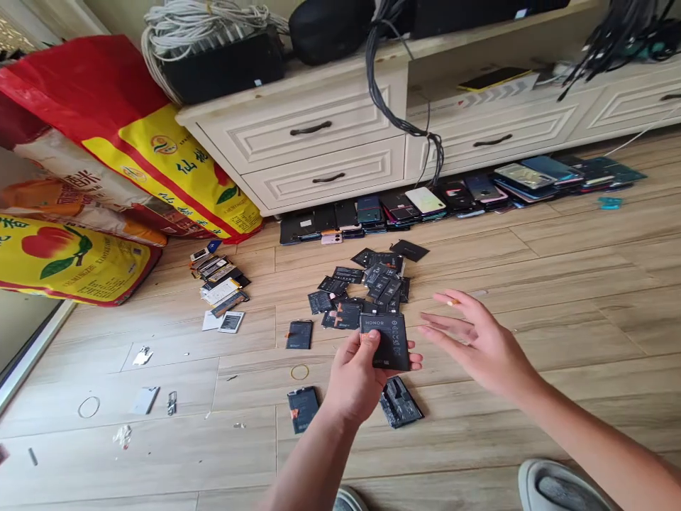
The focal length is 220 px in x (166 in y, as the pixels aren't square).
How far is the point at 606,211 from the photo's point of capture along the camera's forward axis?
27.01 inches

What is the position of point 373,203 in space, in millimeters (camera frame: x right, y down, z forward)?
(114, -240, 772)

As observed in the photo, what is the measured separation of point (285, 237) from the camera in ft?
2.596

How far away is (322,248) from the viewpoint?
762 millimetres

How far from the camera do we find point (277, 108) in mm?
507

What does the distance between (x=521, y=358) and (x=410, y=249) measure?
18.97 inches

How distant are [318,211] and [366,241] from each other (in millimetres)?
248

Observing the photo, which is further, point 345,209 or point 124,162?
point 345,209

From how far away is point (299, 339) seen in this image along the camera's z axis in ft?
1.901

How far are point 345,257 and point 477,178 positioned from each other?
1.891ft

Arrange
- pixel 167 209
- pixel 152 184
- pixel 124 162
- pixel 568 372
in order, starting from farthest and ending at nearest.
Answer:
pixel 167 209 > pixel 152 184 > pixel 124 162 > pixel 568 372

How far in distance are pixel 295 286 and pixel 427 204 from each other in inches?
21.50

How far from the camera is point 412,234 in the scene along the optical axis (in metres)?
0.729

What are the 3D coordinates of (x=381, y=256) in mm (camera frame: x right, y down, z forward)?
(118, 4, 639)

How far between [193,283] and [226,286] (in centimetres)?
19.5

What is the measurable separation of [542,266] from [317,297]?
611 millimetres

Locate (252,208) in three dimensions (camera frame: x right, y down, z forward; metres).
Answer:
(-0.322, -0.228, 0.795)

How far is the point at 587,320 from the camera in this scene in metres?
0.516

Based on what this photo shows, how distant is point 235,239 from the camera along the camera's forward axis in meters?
0.874

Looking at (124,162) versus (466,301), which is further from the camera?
(124,162)

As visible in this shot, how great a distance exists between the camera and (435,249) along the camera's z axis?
0.682 m

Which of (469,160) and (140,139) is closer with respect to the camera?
(140,139)

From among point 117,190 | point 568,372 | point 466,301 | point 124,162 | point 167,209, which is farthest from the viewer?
point 167,209
